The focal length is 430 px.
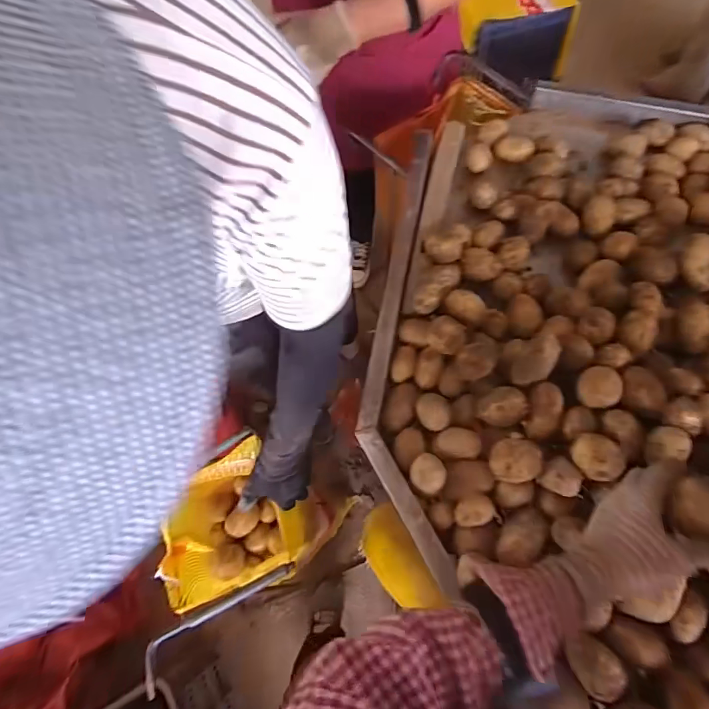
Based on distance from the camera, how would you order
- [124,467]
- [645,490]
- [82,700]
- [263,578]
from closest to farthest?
1. [124,467]
2. [645,490]
3. [263,578]
4. [82,700]

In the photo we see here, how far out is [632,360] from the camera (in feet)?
1.797

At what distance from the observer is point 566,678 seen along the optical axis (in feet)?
1.390

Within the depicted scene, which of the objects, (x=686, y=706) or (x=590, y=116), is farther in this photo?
(x=590, y=116)

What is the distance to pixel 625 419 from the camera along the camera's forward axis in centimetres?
50.0

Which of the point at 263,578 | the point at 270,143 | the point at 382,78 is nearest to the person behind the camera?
the point at 270,143

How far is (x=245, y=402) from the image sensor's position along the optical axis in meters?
0.810

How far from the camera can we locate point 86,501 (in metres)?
0.141

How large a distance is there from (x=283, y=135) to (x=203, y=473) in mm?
632

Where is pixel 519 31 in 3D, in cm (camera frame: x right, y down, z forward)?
(49.5, -96.4, 123.5)

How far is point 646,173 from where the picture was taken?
709 millimetres

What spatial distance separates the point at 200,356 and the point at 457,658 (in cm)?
30.6

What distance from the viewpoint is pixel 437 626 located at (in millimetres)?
324

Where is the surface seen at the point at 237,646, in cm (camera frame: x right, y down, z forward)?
(-31.8, 80.7, 124.0)

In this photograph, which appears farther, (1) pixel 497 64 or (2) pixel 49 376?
(1) pixel 497 64

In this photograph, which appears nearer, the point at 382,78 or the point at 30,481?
the point at 30,481

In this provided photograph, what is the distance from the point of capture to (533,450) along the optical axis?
49.2 cm

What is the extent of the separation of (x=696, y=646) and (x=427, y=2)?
0.869m

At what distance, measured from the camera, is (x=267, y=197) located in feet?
0.848

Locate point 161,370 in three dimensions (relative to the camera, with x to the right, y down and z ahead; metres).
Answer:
(-0.059, 0.005, 0.138)

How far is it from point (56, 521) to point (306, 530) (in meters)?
0.867

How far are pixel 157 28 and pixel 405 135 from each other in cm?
82.6

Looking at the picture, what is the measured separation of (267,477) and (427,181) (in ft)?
1.789
